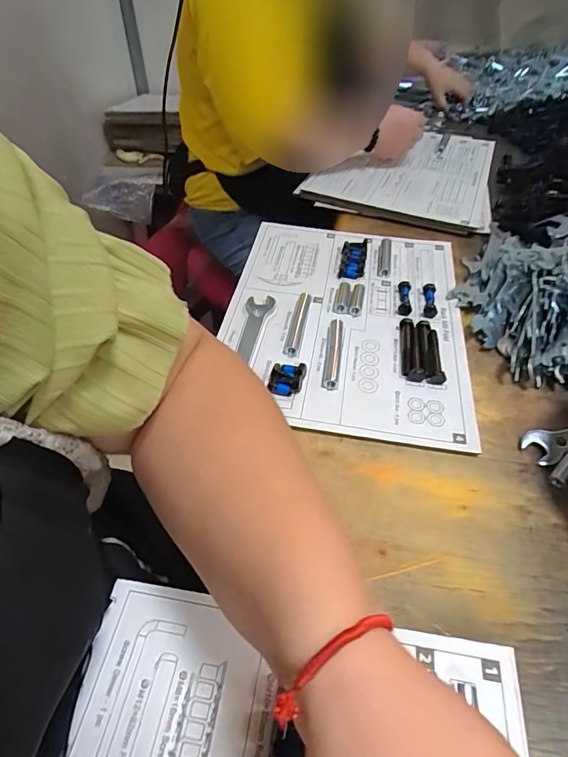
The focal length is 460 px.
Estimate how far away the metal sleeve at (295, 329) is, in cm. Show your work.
Edge pixels: (305, 293), (289, 357)
Physical span ≈ 7.6 cm
Span in pixels = sqrt((305 - 289)^2 + (357 - 293)^2) = 66 px
Depth = focal length * physical span / span in pixels = 460 * 7.6 / 66 = 53.0 cm
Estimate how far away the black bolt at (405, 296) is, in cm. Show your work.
Edge pixels: (404, 281), (404, 316)
Physical span ≈ 4.4 cm
Span in pixels = 316 - 281 = 35 px
Depth = focal length * physical span / span in pixels = 460 * 4.4 / 35 = 57.8 cm
